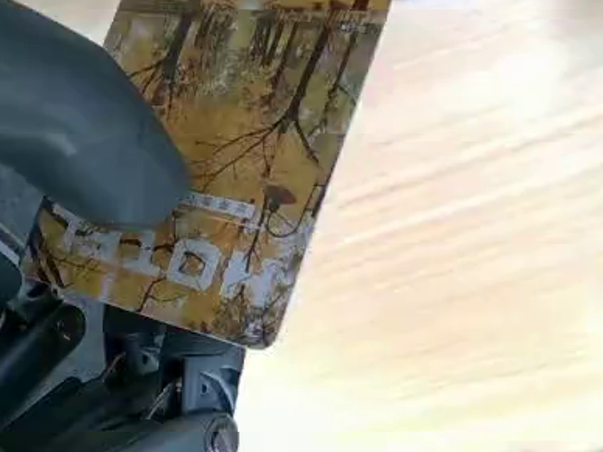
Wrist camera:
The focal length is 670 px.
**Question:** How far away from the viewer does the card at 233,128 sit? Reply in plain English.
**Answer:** Roughly 12.6 cm from the viewpoint.

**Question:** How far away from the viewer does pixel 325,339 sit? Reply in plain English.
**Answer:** Roughly 31.1 cm from the viewpoint.

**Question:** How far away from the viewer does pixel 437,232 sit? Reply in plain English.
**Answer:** Roughly 28.5 cm from the viewpoint.

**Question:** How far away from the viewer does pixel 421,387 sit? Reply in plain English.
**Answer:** Roughly 34.2 cm from the viewpoint.

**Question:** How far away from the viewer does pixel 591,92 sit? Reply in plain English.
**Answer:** Roughly 26.1 cm from the viewpoint.

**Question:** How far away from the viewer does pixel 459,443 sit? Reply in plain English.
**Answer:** Roughly 37.4 cm from the viewpoint.

